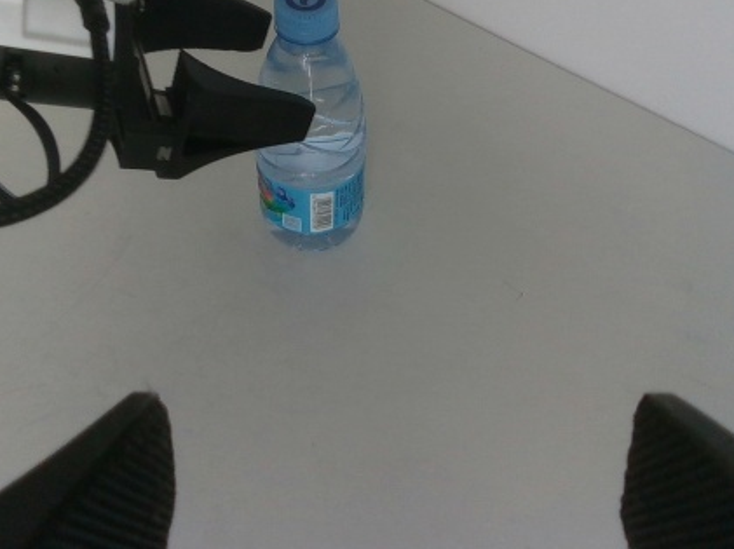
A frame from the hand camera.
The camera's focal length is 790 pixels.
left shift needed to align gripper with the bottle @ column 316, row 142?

Yes.

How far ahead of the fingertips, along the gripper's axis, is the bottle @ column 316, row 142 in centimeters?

Still 30.6 cm.

